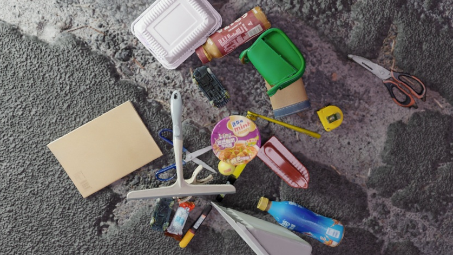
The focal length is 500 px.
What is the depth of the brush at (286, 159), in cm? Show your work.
Edges: (263, 144), (307, 187)
Actual size across the line of sight ≈ 14.7 cm
Size in pixels = sqrt((307 - 263)^2 + (187 - 144)^2) = 62 px
Depth = focal length * actual size / size in pixels = 500 * 14.7 / 62 = 118.5 cm
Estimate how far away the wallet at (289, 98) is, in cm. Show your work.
Edges: (271, 104), (306, 93)
Actual size across the line of sight ≈ 8.6 cm
Size in pixels = sqrt((306 - 271)^2 + (104 - 93)^2) = 37 px
Depth = focal length * actual size / size in pixels = 500 * 8.6 / 37 = 116.2 cm
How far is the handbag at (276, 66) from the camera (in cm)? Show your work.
Edges: (259, 35), (296, 81)
Actual size across the line of sight ≈ 13.2 cm
Size in pixels = sqrt((296 - 259)^2 + (81 - 35)^2) = 59 px
Depth = focal length * actual size / size in pixels = 500 * 13.2 / 59 = 111.9 cm
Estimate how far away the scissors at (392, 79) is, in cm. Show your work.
Edges: (349, 58), (425, 86)
Actual size across the line of sight ≈ 19.6 cm
Size in pixels = sqrt((425 - 349)^2 + (86 - 58)^2) = 81 px
Depth = focal length * actual size / size in pixels = 500 * 19.6 / 81 = 121.0 cm
